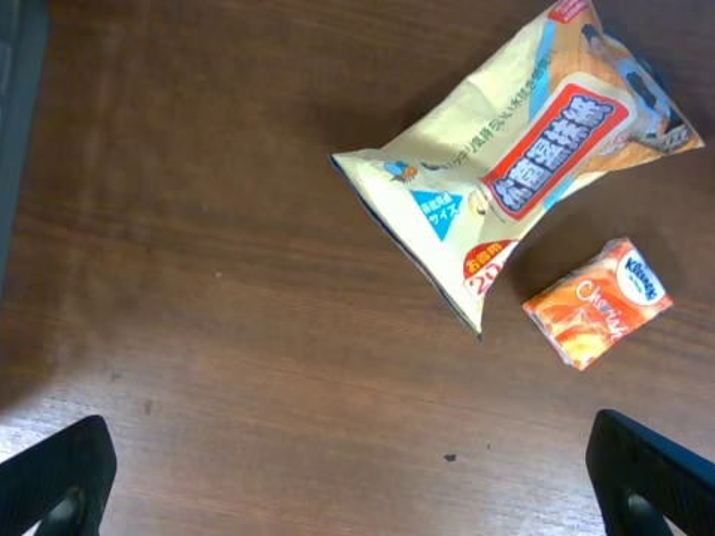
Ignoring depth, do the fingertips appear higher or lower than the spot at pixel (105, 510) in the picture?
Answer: higher
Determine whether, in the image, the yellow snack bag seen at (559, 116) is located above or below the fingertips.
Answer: above
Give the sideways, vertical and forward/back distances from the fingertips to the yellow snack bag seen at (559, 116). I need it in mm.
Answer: right by 120, up by 29 and forward by 221
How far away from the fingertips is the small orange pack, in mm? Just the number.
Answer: 257
